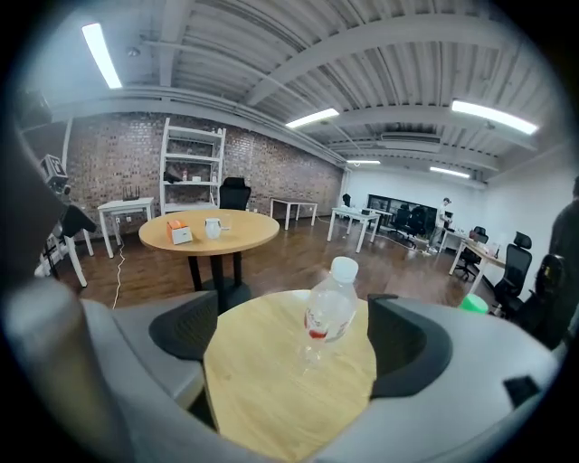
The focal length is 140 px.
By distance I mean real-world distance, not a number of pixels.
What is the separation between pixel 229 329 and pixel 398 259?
3254mm

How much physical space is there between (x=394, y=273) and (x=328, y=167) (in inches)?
185.04

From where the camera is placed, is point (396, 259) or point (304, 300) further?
point (396, 259)

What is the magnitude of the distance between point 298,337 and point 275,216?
396.5cm

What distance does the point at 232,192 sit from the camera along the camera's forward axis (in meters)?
1.985

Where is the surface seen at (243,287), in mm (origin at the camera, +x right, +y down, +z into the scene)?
(-476, 616, 1315)

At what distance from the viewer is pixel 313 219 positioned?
4.190 meters

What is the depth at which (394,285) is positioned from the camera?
155.2 cm

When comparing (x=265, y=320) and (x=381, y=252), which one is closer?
(x=265, y=320)

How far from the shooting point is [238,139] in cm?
273.3

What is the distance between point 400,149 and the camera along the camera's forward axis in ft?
10.047

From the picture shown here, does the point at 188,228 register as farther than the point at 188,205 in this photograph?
No

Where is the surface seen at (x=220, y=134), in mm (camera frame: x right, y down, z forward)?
(-1195, -1613, 1941)

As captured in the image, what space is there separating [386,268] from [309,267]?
1394 millimetres

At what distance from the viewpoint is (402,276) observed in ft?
5.813

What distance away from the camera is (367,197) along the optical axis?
17.360ft

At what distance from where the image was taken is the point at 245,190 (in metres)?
2.012

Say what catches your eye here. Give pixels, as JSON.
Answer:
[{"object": "clear bottle", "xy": [330, 311]}]
